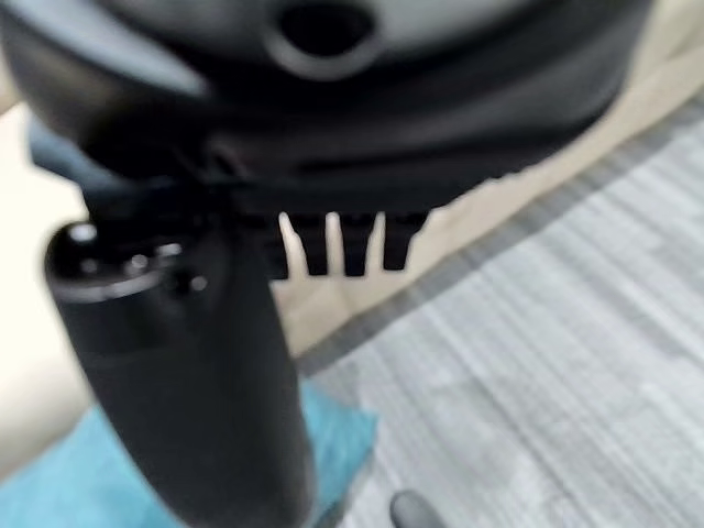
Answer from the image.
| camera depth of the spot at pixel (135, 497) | 0.312 metres |
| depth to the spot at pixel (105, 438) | 0.306 metres |
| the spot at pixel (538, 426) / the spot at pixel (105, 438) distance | 0.578 metres |
